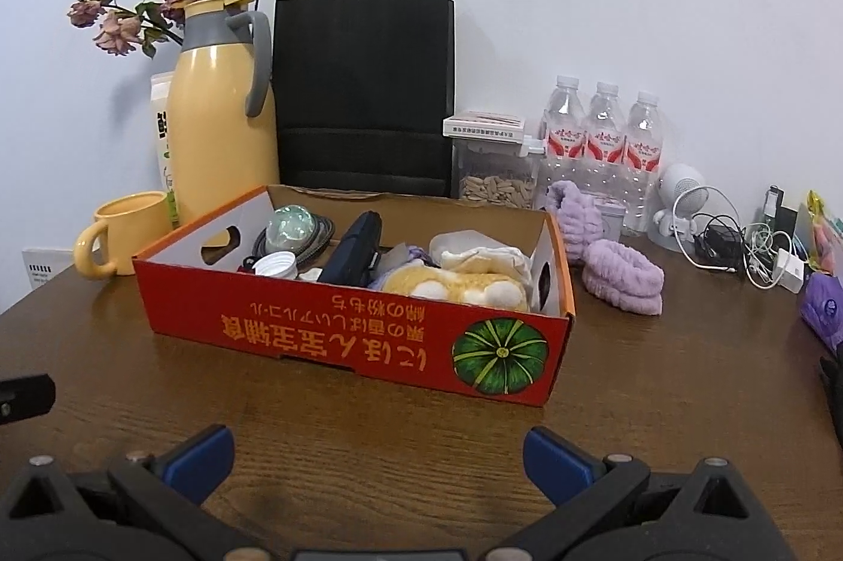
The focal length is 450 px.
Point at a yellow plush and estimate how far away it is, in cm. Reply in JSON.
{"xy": [497, 290], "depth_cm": 28.5}
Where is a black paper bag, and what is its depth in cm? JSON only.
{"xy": [364, 88], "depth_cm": 53.5}
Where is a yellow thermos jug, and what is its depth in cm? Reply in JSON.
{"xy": [221, 112], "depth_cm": 43.6}
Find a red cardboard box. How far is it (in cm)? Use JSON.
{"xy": [450, 347], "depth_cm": 27.1}
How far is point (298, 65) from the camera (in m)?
0.540
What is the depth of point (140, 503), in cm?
6.6
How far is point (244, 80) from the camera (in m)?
0.433
